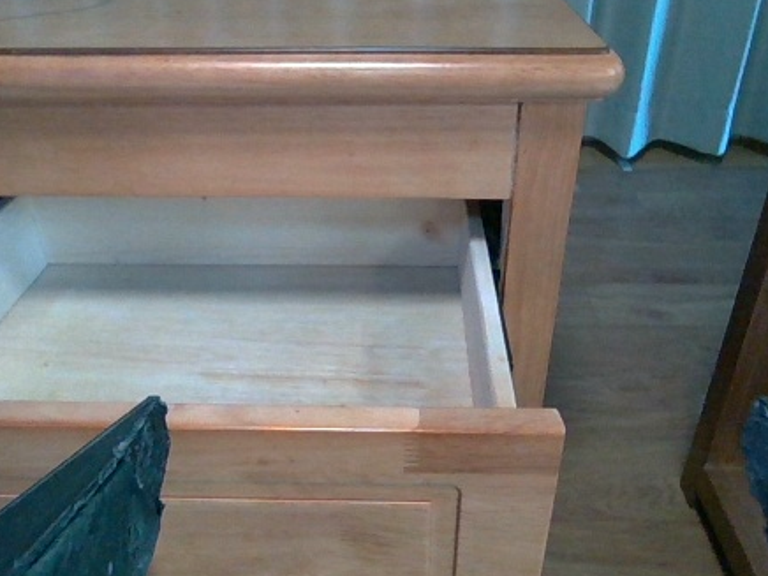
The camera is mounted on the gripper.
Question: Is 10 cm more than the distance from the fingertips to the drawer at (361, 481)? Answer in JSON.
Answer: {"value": false}

